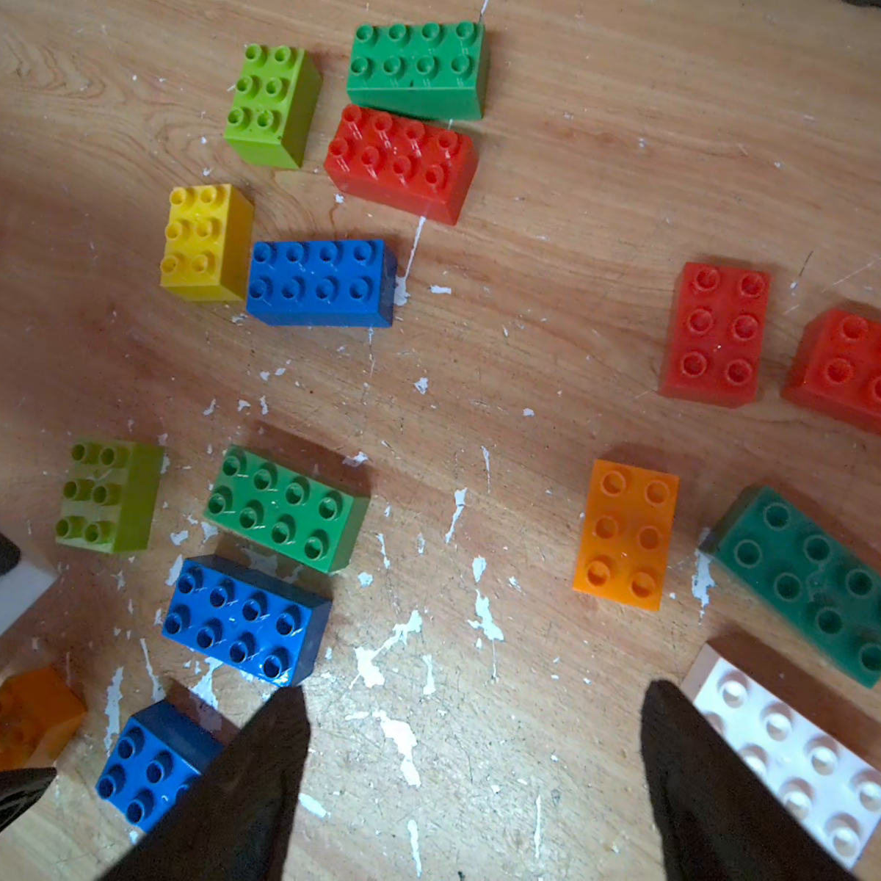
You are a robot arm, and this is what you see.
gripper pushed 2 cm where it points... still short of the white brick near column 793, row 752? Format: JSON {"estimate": true}
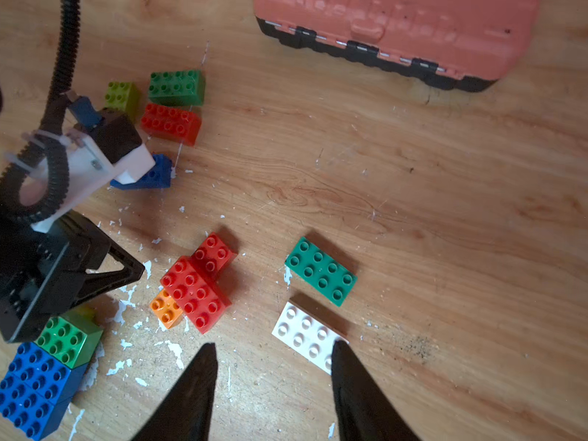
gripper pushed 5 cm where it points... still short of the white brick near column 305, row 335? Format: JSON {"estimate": true}
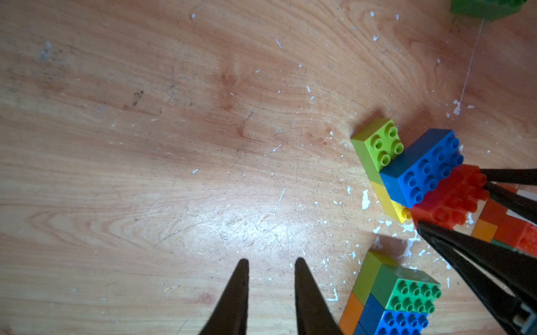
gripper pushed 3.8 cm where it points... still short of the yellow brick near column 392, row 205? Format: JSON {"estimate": true}
